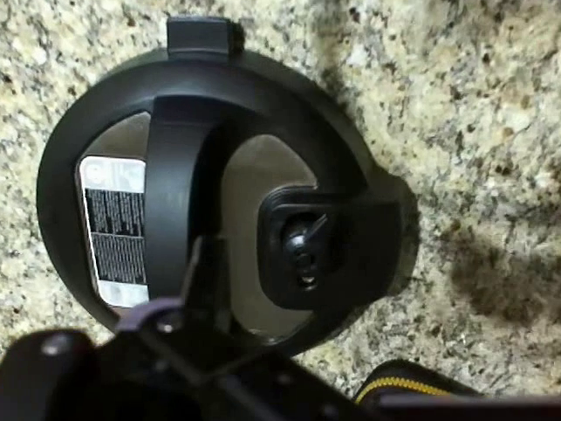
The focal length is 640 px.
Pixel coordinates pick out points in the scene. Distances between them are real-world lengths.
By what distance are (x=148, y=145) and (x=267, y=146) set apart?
66 mm

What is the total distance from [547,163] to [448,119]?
0.07 m

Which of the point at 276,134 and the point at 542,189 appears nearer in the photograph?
the point at 276,134

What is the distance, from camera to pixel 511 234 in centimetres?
41.9

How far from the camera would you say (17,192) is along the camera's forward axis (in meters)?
0.45

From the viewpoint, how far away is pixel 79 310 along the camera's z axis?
19.46 inches

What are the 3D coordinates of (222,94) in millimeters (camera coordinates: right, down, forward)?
(-33, -65, 357)

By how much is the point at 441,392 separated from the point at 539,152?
17.7 centimetres

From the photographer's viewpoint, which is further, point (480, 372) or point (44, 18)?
point (480, 372)

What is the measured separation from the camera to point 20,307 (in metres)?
0.50

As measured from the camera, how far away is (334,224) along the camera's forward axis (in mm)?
370

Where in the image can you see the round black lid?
(270, 156)

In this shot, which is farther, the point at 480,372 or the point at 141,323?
the point at 480,372

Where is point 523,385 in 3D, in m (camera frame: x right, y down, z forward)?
(0.179, 0.129, 0.471)

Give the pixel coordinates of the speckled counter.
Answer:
(509, 105)

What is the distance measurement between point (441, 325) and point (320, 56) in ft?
0.69

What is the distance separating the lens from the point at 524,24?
36.0cm

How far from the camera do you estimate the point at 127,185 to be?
0.38 m

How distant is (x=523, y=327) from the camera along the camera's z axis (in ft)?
1.48
